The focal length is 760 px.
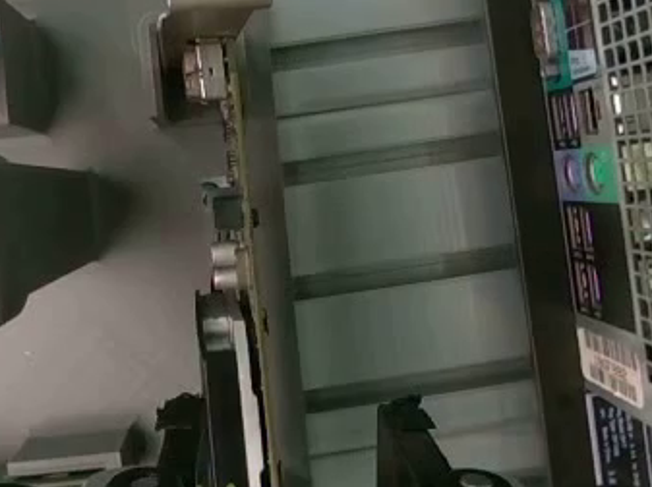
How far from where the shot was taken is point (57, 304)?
0.253m

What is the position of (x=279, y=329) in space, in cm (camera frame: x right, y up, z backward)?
(-1.6, -2.9, -26.2)

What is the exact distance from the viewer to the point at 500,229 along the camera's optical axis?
0.271m

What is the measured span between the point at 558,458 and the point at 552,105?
0.116 metres

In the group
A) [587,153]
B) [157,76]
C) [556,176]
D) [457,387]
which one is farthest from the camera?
[457,387]

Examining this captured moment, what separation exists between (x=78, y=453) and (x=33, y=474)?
0.015 m

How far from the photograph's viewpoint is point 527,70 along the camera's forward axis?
0.249m

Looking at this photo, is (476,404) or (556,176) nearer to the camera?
(556,176)

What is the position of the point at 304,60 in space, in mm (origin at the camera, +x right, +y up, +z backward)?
(-8, 63, -261)

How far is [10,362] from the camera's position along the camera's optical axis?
9.94 inches

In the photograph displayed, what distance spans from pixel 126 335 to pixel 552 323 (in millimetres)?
141

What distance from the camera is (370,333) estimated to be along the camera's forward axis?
27.1cm

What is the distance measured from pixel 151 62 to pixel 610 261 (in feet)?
0.473

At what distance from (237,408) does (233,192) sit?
5.2 centimetres

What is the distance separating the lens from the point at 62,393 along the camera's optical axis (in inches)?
10.06

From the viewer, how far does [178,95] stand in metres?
0.225

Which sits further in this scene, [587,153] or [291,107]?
[291,107]

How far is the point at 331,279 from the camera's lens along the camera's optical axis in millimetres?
268

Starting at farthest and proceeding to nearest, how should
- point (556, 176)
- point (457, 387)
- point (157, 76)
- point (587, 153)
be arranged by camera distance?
point (457, 387) → point (556, 176) → point (587, 153) → point (157, 76)

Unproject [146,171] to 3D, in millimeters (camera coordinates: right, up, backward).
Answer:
(-61, 25, -253)

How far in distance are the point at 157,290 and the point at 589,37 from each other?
0.510ft

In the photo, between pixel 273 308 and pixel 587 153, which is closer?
pixel 587 153

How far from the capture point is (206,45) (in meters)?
0.174
